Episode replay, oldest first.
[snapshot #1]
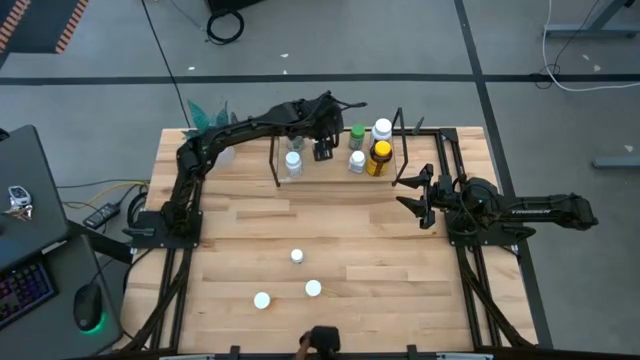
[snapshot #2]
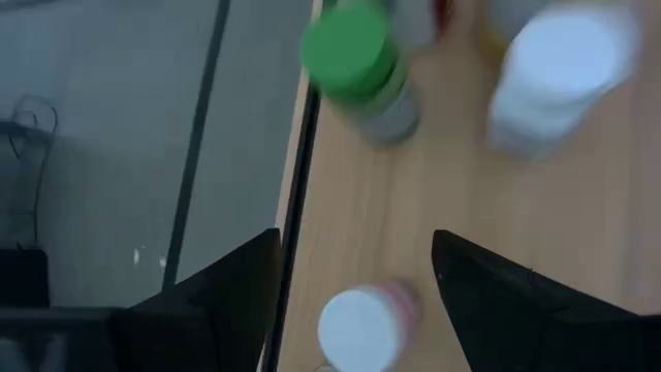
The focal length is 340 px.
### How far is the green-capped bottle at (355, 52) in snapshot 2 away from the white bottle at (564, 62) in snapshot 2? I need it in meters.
Approximately 0.082 m.

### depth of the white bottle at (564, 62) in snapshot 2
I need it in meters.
Approximately 0.125 m.

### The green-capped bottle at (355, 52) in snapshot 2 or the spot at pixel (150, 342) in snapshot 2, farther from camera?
The green-capped bottle at (355, 52) in snapshot 2.

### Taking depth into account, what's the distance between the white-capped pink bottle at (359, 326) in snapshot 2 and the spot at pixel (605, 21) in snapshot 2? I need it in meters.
Approximately 0.154 m.

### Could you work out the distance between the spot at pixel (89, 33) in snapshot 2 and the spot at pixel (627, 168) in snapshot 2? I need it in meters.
Approximately 2.584 m.

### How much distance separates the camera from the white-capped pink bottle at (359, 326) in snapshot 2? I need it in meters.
Approximately 0.149 m.

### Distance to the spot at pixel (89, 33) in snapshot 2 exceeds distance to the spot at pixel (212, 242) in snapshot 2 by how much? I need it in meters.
Approximately 0.577 m.

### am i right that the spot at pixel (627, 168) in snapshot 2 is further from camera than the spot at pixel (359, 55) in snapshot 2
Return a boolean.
True

